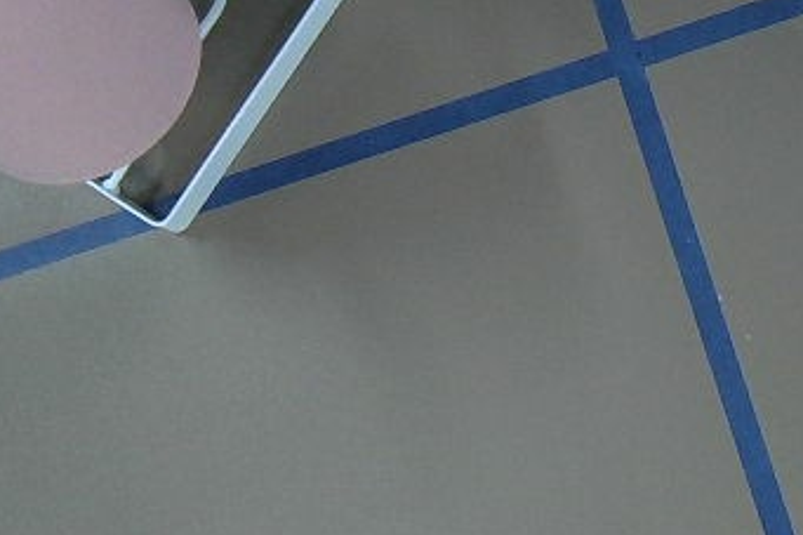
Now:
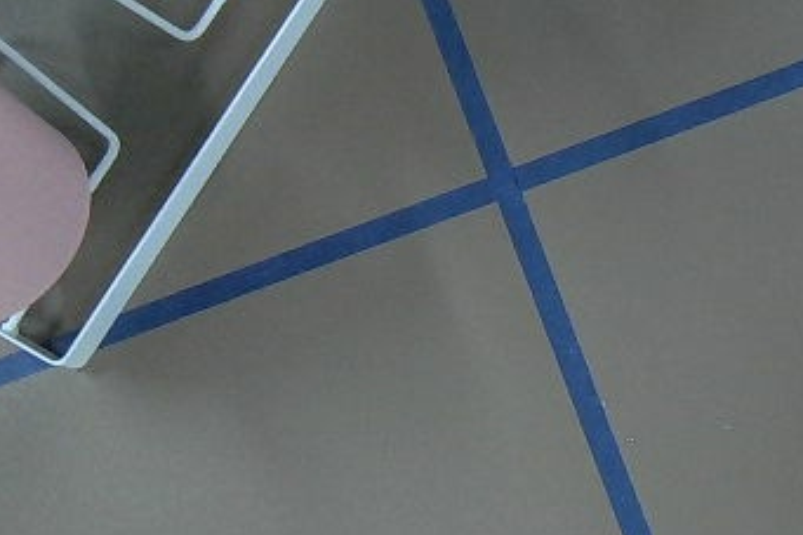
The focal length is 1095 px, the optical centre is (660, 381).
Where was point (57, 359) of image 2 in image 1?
[158, 221]
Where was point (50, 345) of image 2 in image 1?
[151, 207]
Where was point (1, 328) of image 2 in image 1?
[102, 185]
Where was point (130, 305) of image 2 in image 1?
[234, 168]
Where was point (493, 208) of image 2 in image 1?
[613, 83]
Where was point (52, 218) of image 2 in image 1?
[164, 65]
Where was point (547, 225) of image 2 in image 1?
[669, 103]
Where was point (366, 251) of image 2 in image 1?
[478, 123]
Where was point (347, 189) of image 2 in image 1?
[461, 56]
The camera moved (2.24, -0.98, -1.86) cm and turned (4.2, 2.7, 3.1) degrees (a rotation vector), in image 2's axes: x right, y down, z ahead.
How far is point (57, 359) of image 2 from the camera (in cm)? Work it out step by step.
In image 1: (158, 221)
Lens distortion: small
With the camera's turn undone = (158, 221) rotated by (-4.2, -2.7, -3.1) degrees = (92, 329)
Shift in x = 92 - 57 = 35 px
Pixels from centre = 92 - 660 = -568 px
Depth = (focal length * move right - pixels from centre * move ahead) / shift = (1095 * 2.24 - (-568) * (-1.86)) / 35 = (2452.8 - 1056.48) / 35 = 1396.32 / 35 = 39.9 cm
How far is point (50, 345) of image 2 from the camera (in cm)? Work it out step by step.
In image 1: (151, 207)
Lens distortion: small
With the camera's turn undone = (151, 207) rotated by (-4.2, -2.7, -3.1) degrees = (85, 315)
Shift in x = 85 - 50 = 35 px
Pixels from centre = 85 - 660 = -575 px
Depth = (focal length * move right - pixels from centre * move ahead) / shift = (1095 * 2.24 - (-575) * (-1.86)) / 35 = (2452.8 - 1069.5) / 35 = 1383.3 / 35 = 39.5 cm
